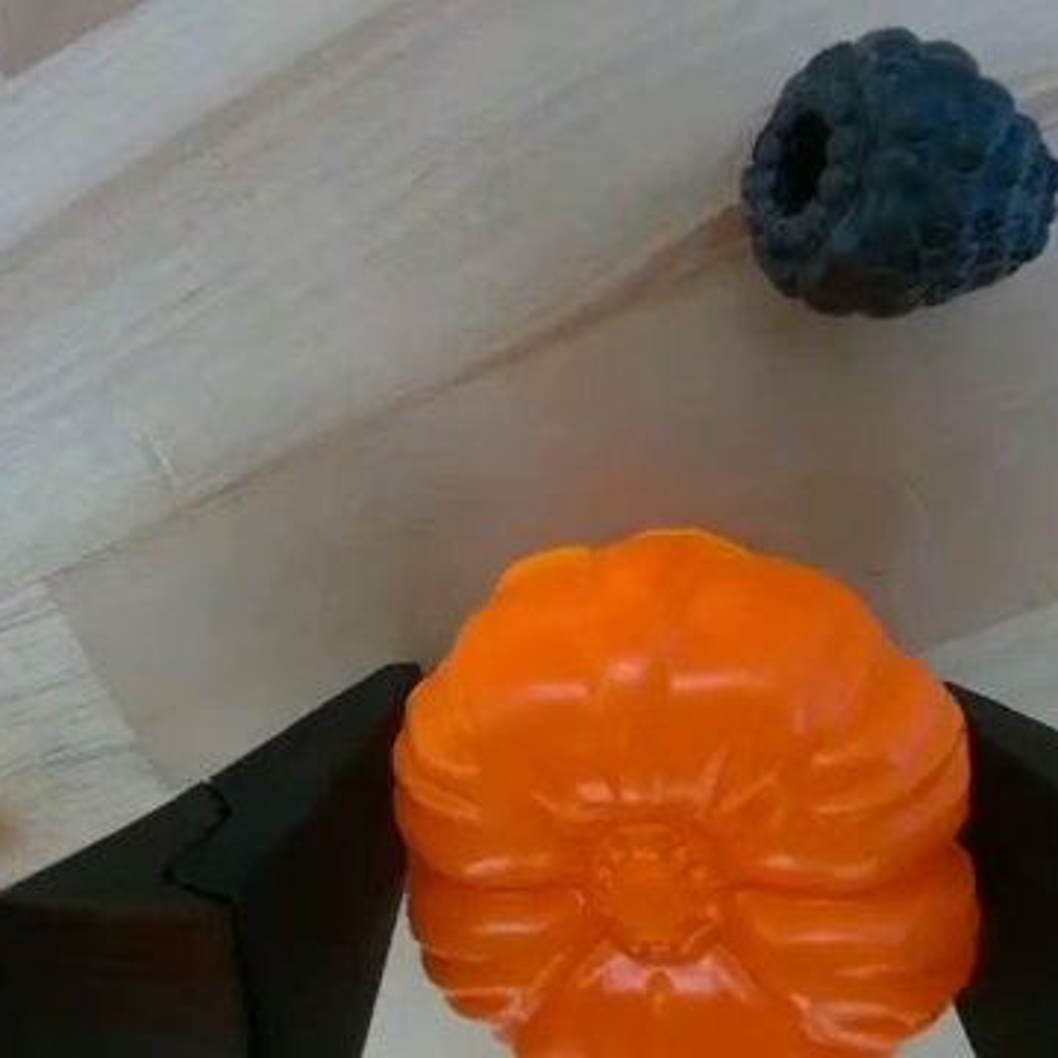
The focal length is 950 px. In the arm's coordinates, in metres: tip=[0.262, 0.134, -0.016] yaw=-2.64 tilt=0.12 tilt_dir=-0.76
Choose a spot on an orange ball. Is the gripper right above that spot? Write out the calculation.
Orange ball: at (683, 794)
Spot straight below the gripper: (625, 705)
Error right in the picture ≈ 0.002 m
Error up in the picture ≈ 0.008 m (measured parallel to the ground, though from here the point appears below the landing spot)
Picture right, in the arm's axes = (cos(yaw), sin(yaw)) = (cos(-2.64), sin(-2.64)) = (-0.877, -0.481)
Picture up, in the arm's axes = (-sin(yaw), cos(yaw)) = (0.481, -0.877)
Move = error right × picture right + error up × picture up = 0.002 × (-0.877, -0.481) + 0.008 × (0.481, -0.877) = (0.002, -0.008) m
Target = tip + move = (0.262, 0.134) + (0.002, -0.008) = (0.264, 0.126) m
Length of the move = √(0.002² + (-0.008)²) = 0.008 m
Lined up (within 0.02 m)? 0.008 < 0.02, so yes
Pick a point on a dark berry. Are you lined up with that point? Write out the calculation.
Dark berry: at (900, 171)
Spot straight below the gripper: (625, 705)
Error right in the picture ≈ 0.019 m
Error up in the picture ≈ 0.055 m
Picture right, in the arm's axes = (cos(yaw), sin(yaw)) = (cos(-2.64), sin(-2.64)) = (-0.877, -0.481)
Picture up, in the arm's axes = (-sin(yaw), cos(yaw)) = (0.481, -0.877)
Move = error right × picture right + error up × picture up = 0.019 × (-0.877, -0.481) + 0.055 × (0.481, -0.877) = (0.010, -0.057) m
Target = tip + move = (0.262, 0.134) + (0.010, -0.057) = (0.272, 0.077) m
Length of the move = √(0.010² + (-0.057)²) = 0.058 m
Lined up (within 0.02 m)? 0.058 ≥ 0.02, so no
